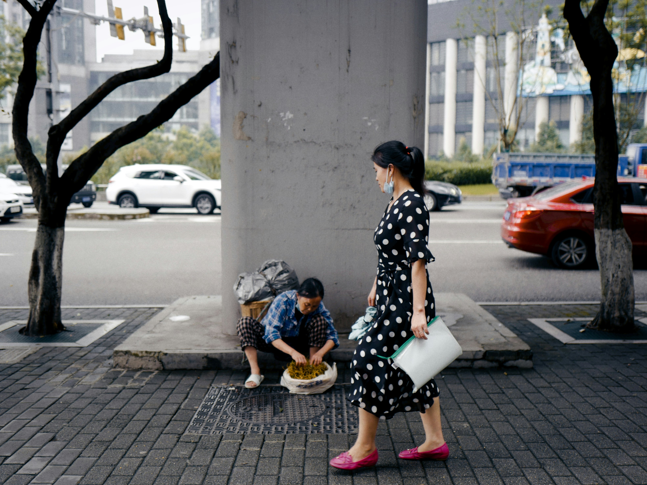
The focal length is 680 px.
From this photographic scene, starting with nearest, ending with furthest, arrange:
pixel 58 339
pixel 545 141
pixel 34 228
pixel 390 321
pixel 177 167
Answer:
pixel 390 321, pixel 58 339, pixel 34 228, pixel 177 167, pixel 545 141

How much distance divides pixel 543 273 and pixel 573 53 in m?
37.2

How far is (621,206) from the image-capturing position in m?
10.6

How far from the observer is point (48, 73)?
1900cm

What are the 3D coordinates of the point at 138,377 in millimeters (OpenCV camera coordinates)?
(-1485, 1085, 5398)

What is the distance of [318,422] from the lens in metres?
4.49

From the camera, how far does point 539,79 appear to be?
53.8 meters

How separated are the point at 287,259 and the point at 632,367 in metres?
3.05

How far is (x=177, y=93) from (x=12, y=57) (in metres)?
31.6

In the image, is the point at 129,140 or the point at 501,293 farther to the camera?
the point at 501,293

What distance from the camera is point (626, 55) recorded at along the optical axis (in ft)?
102

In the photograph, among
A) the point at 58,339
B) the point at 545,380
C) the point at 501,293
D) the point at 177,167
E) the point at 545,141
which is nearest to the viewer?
the point at 545,380

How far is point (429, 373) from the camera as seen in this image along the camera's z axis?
3535 mm

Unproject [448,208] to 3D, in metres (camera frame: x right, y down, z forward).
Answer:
(4.38, -1.17, 23.87)

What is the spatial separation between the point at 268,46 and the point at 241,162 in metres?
1.02

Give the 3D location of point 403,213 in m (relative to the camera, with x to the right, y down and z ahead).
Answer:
(0.42, -0.15, 3.57)

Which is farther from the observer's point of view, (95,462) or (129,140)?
(129,140)

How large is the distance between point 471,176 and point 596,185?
96.9 ft

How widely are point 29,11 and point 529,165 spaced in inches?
654

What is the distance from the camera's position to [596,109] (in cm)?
681

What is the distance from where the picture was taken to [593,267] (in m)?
11.2

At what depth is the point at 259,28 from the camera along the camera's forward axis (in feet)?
19.3
